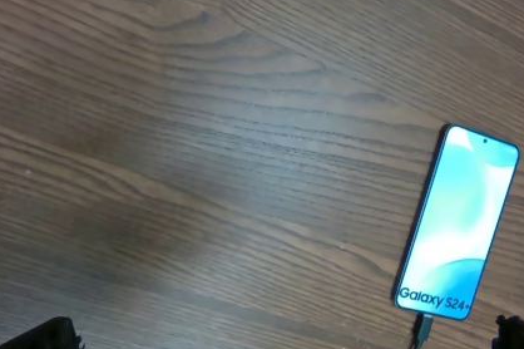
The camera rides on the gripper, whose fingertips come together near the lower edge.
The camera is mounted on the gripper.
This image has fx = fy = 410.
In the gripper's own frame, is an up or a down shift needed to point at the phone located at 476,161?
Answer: down
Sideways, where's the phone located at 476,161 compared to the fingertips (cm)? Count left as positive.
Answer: -16.7
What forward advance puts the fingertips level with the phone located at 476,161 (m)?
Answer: 0.245
